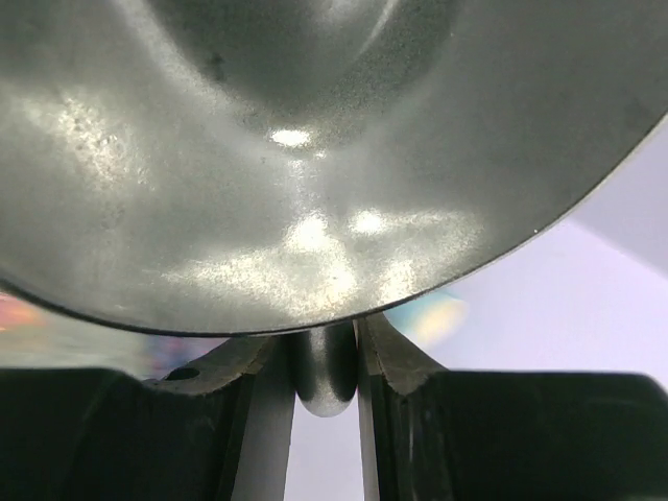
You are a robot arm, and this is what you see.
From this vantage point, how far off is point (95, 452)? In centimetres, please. 3.4 centimetres
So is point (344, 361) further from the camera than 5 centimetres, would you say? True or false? true
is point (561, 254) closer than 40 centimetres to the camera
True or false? false
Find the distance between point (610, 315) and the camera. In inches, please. 21.6 inches
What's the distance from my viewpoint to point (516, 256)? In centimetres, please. 64.1 centimetres
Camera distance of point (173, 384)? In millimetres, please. 65 millimetres
